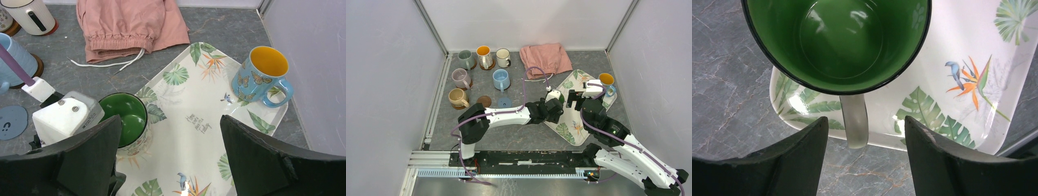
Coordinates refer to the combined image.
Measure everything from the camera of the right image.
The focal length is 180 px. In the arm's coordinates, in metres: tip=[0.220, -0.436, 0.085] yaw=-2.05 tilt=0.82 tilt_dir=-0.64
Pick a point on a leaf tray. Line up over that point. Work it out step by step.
Leaf tray: pixel (953, 44)
Spot straight below the gripper: (865, 120)
Offset right in the picture ≈ 0.124 m
Offset up in the picture ≈ 0.080 m
Picture right, in the arm's axes = (cos(yaw), sin(yaw)) = (cos(-2.05), sin(-2.05)) = (-0.461, -0.887)
Picture up, in the arm's axes = (-sin(yaw), cos(yaw)) = (0.887, -0.461)
Move = offset right * picture right + offset up * picture up = 0.124 * (-0.461, -0.887) + 0.080 * (0.887, -0.461) = (0.014, -0.147) m
Target = tip + move = (0.220, -0.436) + (0.014, -0.147) = (0.234, -0.583) m
Distance to move = sqrt(0.014^2 + (-0.147)^2) = 0.148 m
Lined up already (within 0.02 m)? 0.148 >= 0.02, so no
